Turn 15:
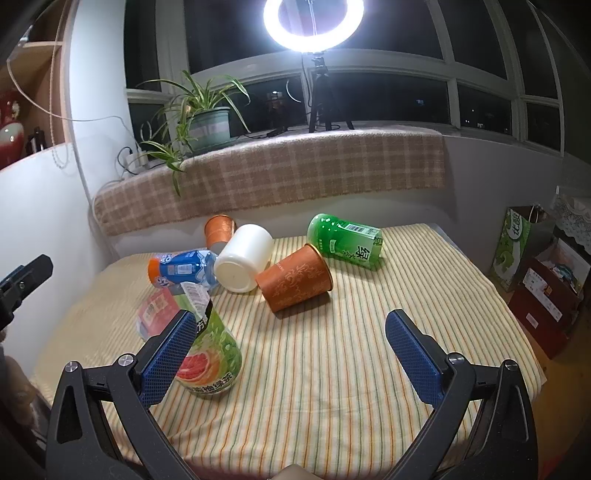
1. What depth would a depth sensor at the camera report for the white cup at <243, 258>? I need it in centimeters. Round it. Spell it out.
thirty-one centimetres
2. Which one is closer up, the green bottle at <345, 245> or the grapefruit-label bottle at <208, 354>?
the grapefruit-label bottle
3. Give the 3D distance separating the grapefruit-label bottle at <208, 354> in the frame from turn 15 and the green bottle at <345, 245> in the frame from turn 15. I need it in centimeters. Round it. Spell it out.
twenty-five centimetres
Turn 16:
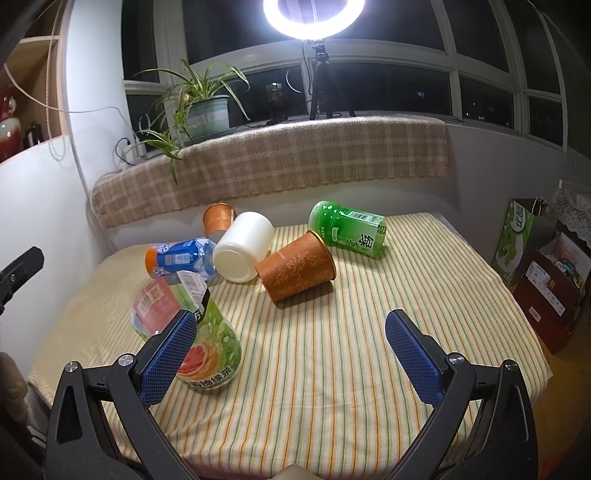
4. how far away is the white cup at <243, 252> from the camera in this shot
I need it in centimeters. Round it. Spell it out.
thirty centimetres
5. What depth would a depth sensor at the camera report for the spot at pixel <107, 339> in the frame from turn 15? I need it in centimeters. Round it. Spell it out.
twenty-six centimetres
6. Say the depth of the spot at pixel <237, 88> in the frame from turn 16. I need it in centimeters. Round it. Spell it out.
ninety-nine centimetres
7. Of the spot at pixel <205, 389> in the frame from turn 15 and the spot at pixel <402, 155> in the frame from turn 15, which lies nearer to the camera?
the spot at pixel <205, 389> in the frame from turn 15
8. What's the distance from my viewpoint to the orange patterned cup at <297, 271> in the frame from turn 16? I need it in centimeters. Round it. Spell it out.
twenty-seven centimetres
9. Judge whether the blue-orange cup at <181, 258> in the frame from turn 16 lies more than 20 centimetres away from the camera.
yes
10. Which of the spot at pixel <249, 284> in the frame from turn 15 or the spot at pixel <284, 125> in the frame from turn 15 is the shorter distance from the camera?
the spot at pixel <249, 284> in the frame from turn 15
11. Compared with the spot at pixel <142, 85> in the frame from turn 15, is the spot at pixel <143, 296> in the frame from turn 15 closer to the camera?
yes
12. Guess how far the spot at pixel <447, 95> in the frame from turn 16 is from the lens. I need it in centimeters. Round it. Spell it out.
ninety-one centimetres
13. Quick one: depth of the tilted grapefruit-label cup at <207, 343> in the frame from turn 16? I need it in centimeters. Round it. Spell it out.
seventeen centimetres
